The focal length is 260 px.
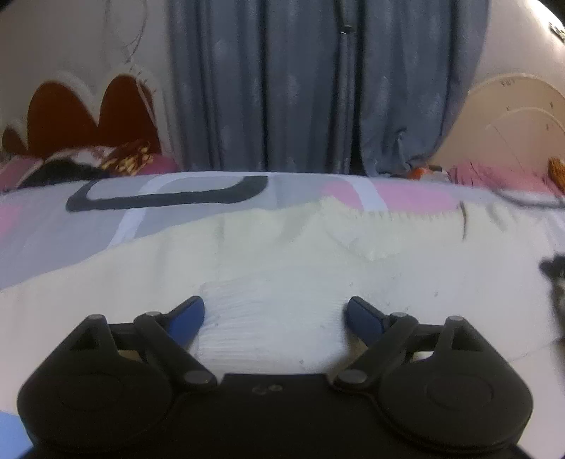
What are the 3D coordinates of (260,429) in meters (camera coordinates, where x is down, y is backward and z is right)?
(0.040, -0.044, -0.003)

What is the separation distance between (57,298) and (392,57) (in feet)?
3.701

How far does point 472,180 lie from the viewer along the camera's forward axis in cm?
92.2

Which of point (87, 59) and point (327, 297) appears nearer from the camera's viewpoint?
point (327, 297)

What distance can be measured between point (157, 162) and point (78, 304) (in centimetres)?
101.7

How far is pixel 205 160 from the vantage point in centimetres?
105.2

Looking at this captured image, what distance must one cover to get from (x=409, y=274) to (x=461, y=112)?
3.615 feet

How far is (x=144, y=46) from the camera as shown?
772 millimetres

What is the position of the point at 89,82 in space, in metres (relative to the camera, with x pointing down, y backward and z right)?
(-0.729, -0.806, -0.871)

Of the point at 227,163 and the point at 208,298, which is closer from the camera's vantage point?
the point at 208,298

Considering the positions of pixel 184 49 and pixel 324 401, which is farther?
pixel 184 49

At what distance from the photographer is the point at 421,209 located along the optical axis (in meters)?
0.217

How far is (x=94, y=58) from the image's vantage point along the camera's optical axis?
2.449 ft

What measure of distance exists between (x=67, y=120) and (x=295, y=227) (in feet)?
4.512

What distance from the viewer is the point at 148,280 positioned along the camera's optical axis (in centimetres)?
15.7

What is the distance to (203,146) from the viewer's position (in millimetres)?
1014

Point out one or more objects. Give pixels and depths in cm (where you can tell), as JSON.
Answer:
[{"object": "cream arched headboard", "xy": [512, 117]}, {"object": "pale cream garment", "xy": [283, 254], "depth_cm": 17.4}, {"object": "grey-blue curtain", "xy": [283, 88], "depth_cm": 87.1}, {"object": "dark red scalloped headboard", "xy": [81, 113], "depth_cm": 87.0}, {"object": "bedsheet", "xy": [71, 226], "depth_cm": 20.5}]

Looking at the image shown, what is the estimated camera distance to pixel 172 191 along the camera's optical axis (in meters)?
0.247
